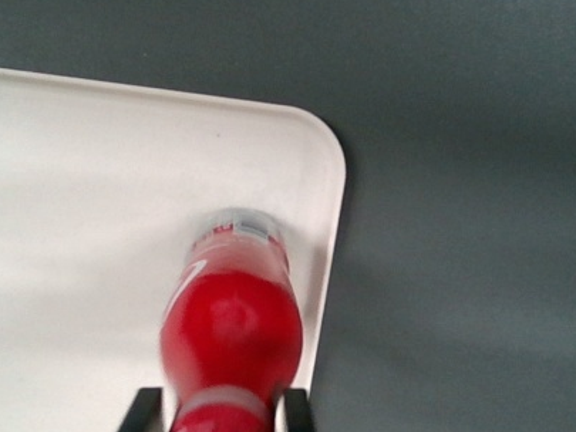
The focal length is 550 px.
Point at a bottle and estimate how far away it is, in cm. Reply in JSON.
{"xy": [231, 336], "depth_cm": 15.7}
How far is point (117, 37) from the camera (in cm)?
30.1
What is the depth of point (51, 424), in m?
0.335
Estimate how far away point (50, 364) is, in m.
0.329
